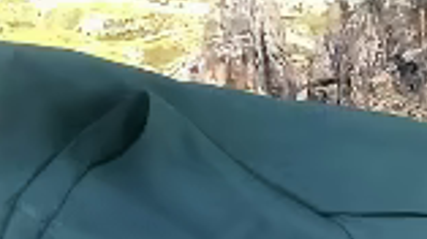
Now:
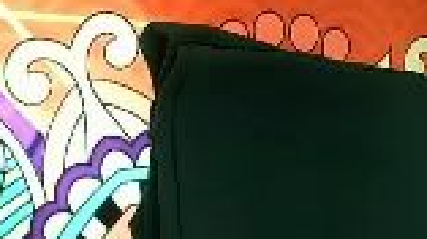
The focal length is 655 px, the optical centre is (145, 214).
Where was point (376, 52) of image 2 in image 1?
out of view
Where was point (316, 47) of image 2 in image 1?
out of view
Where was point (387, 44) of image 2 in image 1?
out of view
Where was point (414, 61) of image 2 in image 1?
out of view
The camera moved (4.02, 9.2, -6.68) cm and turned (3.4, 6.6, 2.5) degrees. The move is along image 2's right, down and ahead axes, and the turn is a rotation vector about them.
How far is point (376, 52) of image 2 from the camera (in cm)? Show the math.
Same point in image 1: out of view, so can't triangulate
Depth ≈ 37.8 cm
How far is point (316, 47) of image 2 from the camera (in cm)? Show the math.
Same point in image 1: out of view, so can't triangulate
Depth ≈ 35.9 cm
